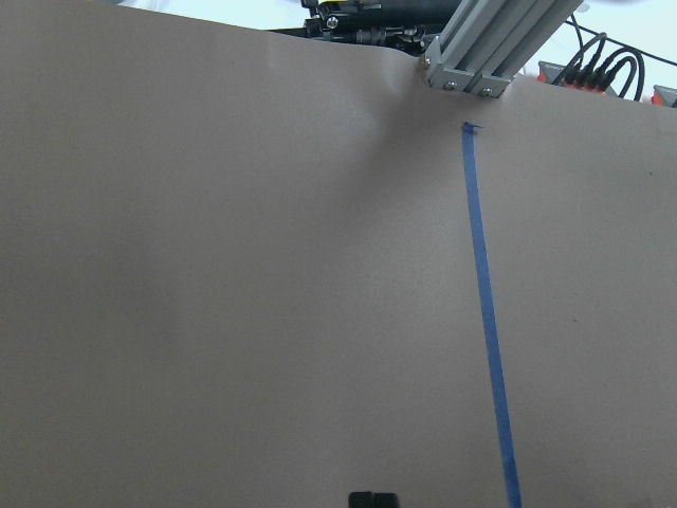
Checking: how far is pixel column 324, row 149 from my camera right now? approximately 35.2cm
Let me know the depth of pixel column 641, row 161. approximately 44.0cm
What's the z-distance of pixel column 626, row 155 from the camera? approximately 43.8cm
